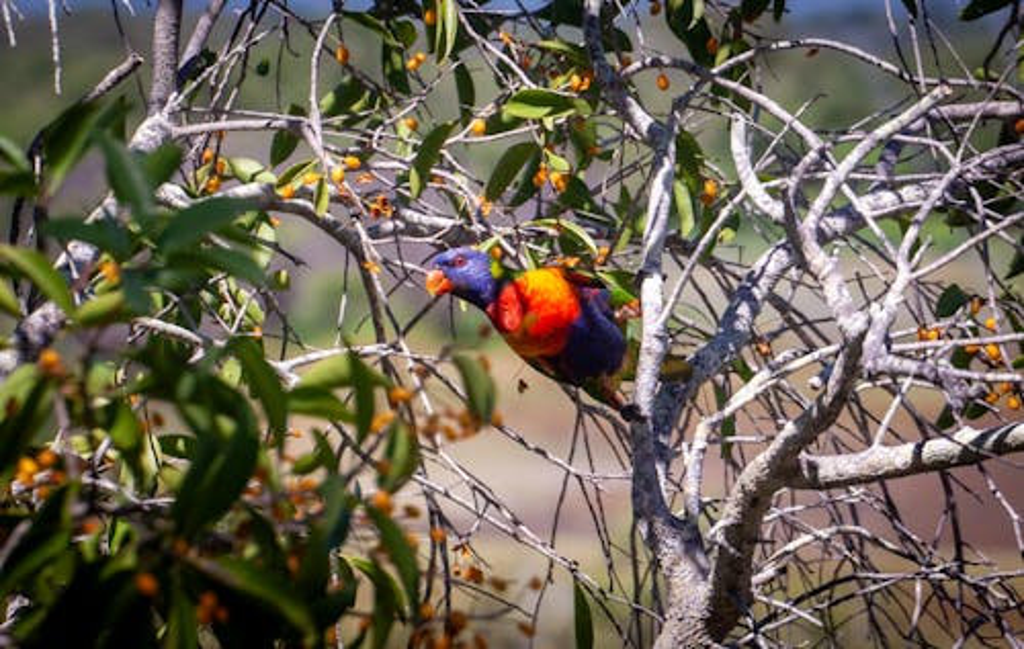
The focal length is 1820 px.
**Question:** Does the rainbow lorikeet stretch wider than 0.16 m? True or false?
**Answer:** false

**Question:** Which has the lower depth value, the rainbow lorikeet or the green leaf at pixel (214, 451)?
**Answer:** Of the rainbow lorikeet and the green leaf at pixel (214, 451), the one in front from the camera's view is the green leaf.

**Question:** Okay, and how long is the green leaf at pixel (214, 451)?
**Answer:** Measured along its longest side, the green leaf at pixel (214, 451) is about 0.080 m.

**Question:** Measure the straight-line distance from the rainbow lorikeet at pixel (543, 318) to the green leaf at pixel (214, 451).
**Answer:** Measured in 3D, the distance from the rainbow lorikeet at pixel (543, 318) to the green leaf at pixel (214, 451) is 0.559 m.

